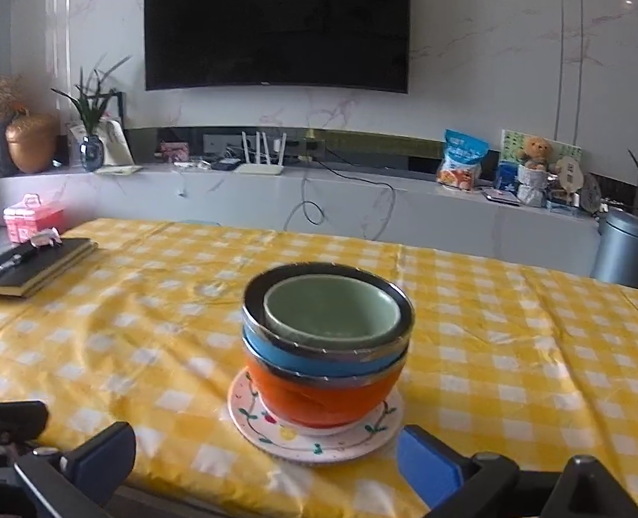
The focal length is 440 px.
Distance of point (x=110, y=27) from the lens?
1.87 metres
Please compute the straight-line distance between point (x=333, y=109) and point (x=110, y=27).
1.21 metres
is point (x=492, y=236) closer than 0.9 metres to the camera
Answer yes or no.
no
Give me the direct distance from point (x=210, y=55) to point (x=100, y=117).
0.65 metres
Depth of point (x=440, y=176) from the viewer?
1.87 metres
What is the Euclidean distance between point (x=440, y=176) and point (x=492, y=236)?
0.35 metres
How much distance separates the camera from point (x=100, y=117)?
1.96 metres
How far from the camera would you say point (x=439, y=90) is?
1.77 metres
